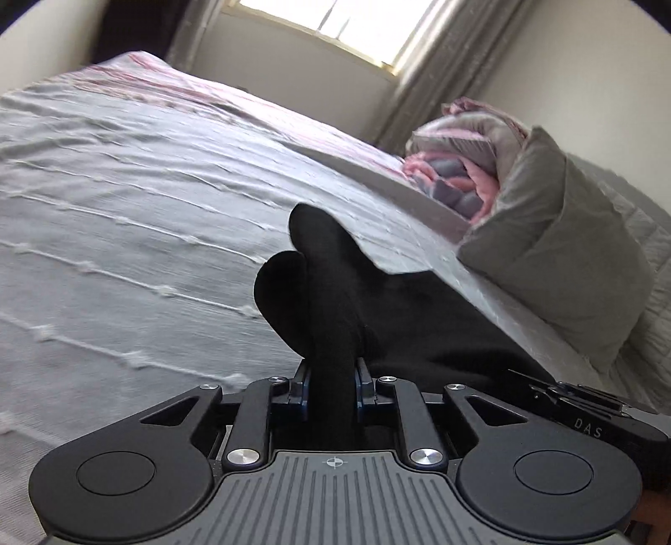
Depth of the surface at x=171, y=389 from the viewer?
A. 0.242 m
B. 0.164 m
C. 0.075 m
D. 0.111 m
B
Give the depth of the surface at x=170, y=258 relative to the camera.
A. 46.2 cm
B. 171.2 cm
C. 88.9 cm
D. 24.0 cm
D
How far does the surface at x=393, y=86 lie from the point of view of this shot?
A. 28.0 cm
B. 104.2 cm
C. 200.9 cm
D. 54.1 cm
C
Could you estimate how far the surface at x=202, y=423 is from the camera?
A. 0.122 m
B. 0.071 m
B
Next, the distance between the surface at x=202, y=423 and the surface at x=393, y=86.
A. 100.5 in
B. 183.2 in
A
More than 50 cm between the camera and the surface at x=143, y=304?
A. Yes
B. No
B
